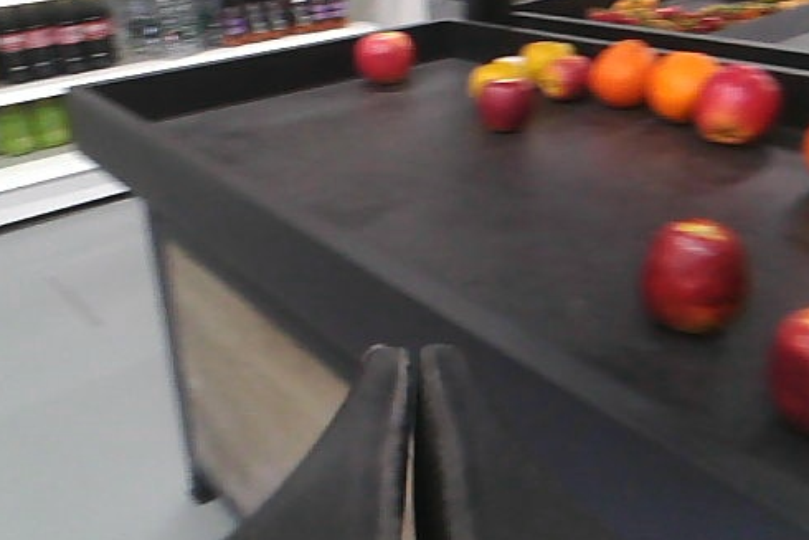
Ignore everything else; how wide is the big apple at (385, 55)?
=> 0.10 m.
